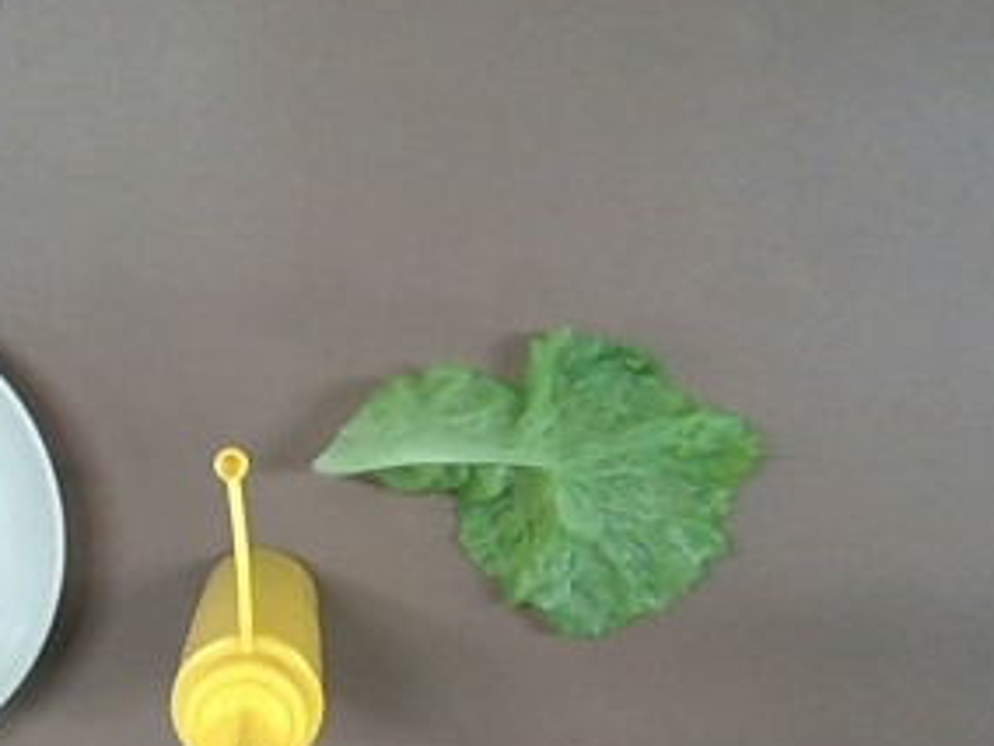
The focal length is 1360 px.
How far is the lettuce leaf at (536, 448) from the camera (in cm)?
55.3
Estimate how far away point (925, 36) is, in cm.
52.1
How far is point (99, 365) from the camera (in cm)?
54.7
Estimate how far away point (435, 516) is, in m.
0.56
